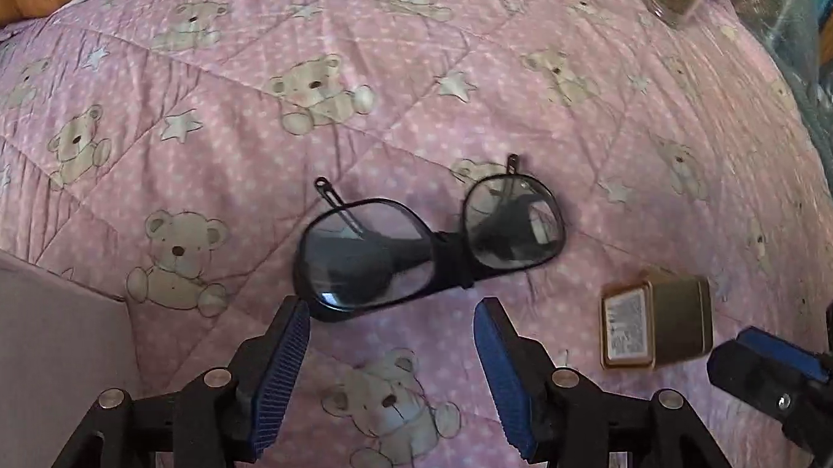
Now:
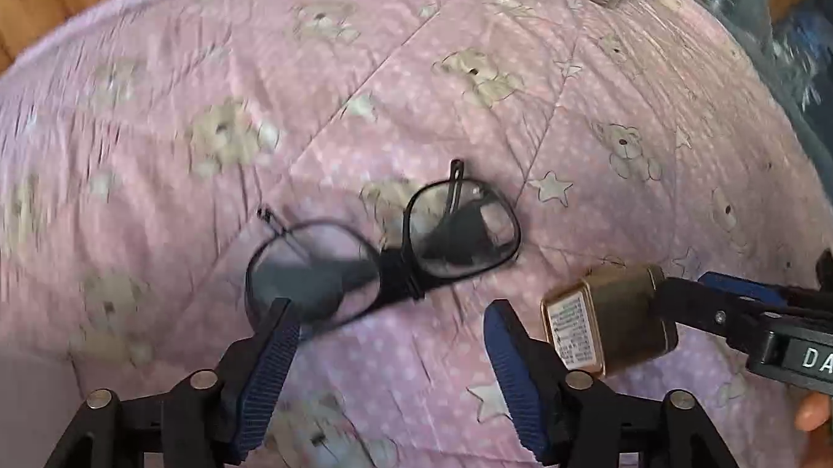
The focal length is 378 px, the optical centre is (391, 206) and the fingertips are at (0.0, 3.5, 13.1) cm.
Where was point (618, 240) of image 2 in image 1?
[668, 249]
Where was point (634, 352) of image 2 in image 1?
[670, 351]
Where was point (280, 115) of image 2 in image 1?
[376, 82]
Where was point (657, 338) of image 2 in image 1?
[694, 341]
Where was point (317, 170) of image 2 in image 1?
[411, 140]
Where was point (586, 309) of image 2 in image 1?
[645, 305]
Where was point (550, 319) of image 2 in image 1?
[606, 311]
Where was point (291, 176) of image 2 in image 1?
[385, 142]
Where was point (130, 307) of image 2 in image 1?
[203, 251]
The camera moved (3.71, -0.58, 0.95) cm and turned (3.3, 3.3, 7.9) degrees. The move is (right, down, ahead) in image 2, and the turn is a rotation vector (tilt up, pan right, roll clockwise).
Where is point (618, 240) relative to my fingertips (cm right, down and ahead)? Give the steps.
Match in image 1: (668, 249)
Lens distortion: too large to triangulate
Depth by eye ~ 20.9 cm
Right of the camera ~ 14.5 cm
Down from the camera ~ 2.2 cm
Offset = (right, down, depth) - fingertips = (14.5, 2.2, 20.9) - (0.0, 3.5, 13.1) = (14.5, -1.3, 7.8) cm
Between the fingers? no
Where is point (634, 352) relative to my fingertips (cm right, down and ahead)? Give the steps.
Match in image 1: (670, 351)
Lens distortion: too large to triangulate
Depth by eye ~ 13.5 cm
Right of the camera ~ 11.0 cm
Down from the camera ~ 6.6 cm
Offset = (right, down, depth) - fingertips = (11.0, 6.6, 13.5) - (0.0, 3.5, 13.1) = (11.0, 3.1, 0.4) cm
Between the fingers? no
